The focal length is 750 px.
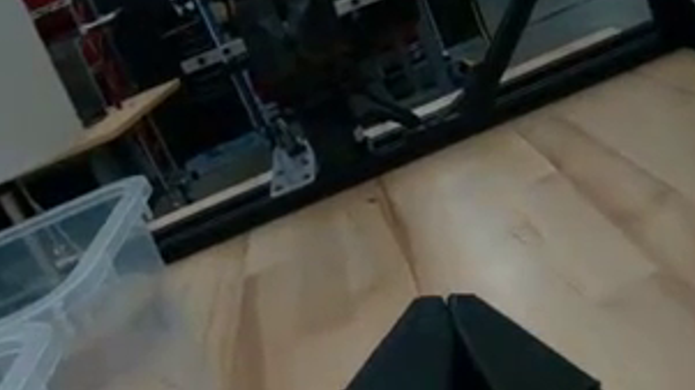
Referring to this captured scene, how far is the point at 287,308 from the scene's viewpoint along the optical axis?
54.3 cm

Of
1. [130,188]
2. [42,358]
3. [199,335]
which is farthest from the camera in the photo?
[199,335]

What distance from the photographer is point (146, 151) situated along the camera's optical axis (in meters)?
3.594

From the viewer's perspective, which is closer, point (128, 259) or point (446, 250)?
point (128, 259)

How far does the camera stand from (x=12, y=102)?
54.4cm

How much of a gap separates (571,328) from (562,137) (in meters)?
0.276

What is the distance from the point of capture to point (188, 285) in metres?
0.665

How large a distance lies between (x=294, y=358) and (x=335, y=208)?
23.1cm

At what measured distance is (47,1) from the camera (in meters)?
3.476

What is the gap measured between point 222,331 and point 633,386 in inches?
12.34

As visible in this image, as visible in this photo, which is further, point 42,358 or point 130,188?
point 130,188

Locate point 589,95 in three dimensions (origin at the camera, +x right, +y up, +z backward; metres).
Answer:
(0.225, 0.092, -0.686)

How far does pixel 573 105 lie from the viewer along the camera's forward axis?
687 millimetres

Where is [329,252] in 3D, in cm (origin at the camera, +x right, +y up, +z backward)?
(-1.5, -4.7, -60.5)

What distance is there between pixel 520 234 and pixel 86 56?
128.94 inches

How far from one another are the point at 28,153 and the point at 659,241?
432 millimetres

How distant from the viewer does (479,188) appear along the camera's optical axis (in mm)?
601

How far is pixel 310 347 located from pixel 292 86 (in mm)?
311

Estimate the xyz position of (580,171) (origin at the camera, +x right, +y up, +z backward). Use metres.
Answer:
(0.174, 0.017, -0.553)

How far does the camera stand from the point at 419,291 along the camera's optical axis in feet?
1.598

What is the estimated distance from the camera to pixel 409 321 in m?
0.094

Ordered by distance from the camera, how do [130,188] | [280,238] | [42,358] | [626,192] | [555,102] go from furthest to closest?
[555,102] > [280,238] > [626,192] > [130,188] > [42,358]

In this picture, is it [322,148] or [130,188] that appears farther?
[322,148]
